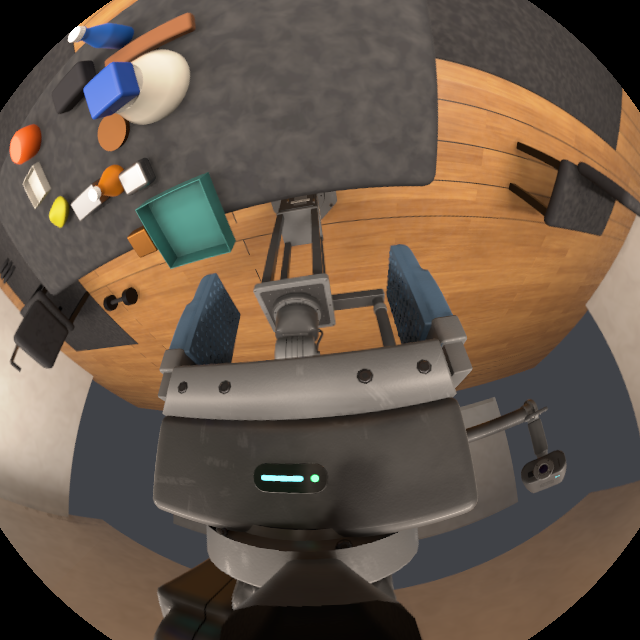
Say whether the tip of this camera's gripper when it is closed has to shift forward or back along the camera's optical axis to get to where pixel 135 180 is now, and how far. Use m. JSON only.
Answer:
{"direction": "forward", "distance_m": 0.199}

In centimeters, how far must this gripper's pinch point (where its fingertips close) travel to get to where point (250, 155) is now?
43.6

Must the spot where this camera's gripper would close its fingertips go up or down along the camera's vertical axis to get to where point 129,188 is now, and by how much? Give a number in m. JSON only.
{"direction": "up", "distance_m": 0.282}

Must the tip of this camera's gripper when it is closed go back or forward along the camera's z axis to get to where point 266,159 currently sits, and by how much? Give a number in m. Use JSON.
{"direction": "forward", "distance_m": 0.266}

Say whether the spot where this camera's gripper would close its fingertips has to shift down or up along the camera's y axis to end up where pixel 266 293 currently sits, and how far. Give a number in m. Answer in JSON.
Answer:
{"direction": "up", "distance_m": 0.044}

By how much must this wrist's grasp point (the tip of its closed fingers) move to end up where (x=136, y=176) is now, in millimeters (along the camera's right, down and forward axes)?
(-398, -297, 193)

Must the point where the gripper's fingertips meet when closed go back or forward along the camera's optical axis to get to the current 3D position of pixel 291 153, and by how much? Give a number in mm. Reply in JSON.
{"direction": "forward", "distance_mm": 260}

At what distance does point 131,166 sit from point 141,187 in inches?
2.37

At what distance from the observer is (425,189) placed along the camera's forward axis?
115.1 centimetres

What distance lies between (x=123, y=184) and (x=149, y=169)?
74 millimetres

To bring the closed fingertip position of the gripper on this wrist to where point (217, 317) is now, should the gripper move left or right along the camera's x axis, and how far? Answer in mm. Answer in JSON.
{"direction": "left", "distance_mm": 47}

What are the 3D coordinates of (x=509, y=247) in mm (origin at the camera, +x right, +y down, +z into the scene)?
(1632, -624, 1437)

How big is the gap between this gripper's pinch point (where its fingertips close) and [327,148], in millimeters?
421

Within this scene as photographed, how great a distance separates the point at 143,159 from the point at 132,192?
0.08 m

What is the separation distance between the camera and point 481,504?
3.64m

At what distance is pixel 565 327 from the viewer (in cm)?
260.4

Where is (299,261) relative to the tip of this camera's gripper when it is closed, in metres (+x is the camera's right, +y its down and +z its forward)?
(-0.136, -0.391, 1.451)

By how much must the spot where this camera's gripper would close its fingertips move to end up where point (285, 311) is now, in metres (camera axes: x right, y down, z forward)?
(-0.074, 0.001, 0.415)

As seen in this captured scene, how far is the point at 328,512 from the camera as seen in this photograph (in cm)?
4.1

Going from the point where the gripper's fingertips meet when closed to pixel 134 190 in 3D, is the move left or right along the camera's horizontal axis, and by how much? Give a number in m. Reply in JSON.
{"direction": "left", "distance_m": 0.419}
